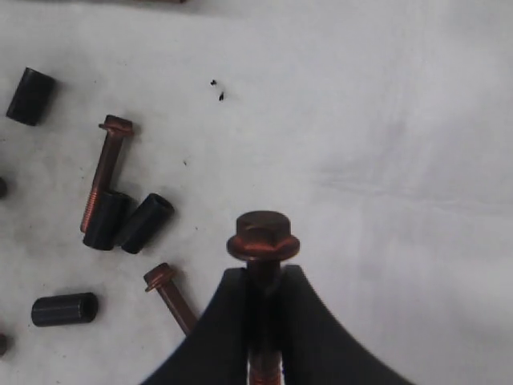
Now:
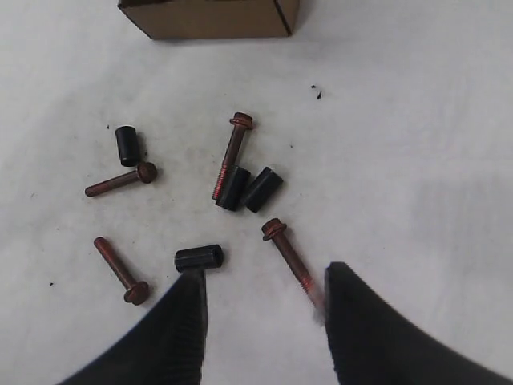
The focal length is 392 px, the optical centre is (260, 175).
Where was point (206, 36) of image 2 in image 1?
out of view
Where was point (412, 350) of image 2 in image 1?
on the gripper
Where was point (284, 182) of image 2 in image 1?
[175, 212]
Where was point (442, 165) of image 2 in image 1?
[366, 202]
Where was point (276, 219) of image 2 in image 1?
[164, 264]
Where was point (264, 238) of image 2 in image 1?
[148, 290]
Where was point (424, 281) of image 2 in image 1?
hidden
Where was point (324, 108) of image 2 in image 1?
[227, 114]
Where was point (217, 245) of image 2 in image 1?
[89, 293]
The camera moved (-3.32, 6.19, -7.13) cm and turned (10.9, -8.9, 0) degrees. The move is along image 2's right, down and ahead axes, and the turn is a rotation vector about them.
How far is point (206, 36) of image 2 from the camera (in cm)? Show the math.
In image 1: out of view, so can't triangulate
Estimated depth ≈ 36.2 cm
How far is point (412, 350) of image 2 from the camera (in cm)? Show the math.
In image 1: it moves with the camera, so can't triangulate
Estimated depth ≈ 7.5 cm
